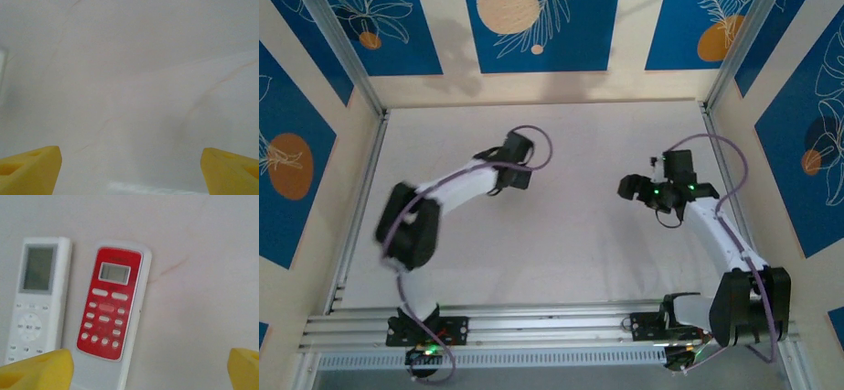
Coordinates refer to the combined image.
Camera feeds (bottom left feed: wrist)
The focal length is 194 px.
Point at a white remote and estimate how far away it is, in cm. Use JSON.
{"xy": [39, 301], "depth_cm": 19.0}
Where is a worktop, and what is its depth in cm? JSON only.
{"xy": [225, 267], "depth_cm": 16.8}
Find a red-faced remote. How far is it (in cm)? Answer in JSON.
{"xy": [112, 317], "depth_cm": 16.9}
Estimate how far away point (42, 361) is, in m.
0.079
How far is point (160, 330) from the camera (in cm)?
17.3
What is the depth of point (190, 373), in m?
0.162
